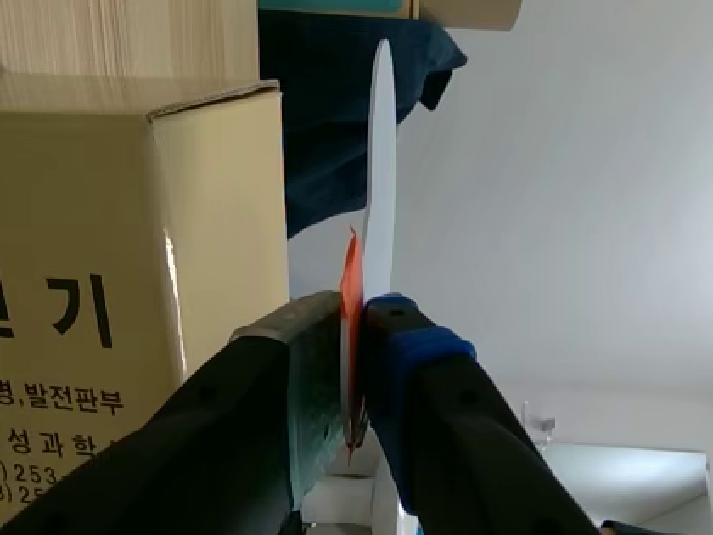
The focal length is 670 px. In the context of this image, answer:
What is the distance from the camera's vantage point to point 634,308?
1910 mm

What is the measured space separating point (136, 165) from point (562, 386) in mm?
2545

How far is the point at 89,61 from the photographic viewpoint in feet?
1.041

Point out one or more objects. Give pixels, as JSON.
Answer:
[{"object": "paddle", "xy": [379, 170]}]

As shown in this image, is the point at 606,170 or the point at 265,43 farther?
the point at 606,170

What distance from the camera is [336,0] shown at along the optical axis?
22.64 inches

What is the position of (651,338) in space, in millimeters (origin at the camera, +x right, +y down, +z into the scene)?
(949, 229, 2050)

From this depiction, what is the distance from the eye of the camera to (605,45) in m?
1.158

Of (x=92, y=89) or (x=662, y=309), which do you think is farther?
(x=662, y=309)

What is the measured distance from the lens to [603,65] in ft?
3.918

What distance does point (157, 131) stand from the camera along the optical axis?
6.43 inches

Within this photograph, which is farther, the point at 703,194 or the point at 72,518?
the point at 703,194

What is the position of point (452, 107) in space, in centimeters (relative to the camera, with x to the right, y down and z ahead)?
(19.8, -32.6, 136.7)

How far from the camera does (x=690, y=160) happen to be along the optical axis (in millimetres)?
1350

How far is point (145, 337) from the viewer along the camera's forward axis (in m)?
0.177

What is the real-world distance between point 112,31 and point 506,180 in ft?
4.208

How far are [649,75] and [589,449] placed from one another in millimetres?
1642

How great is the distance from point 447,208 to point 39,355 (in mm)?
1518
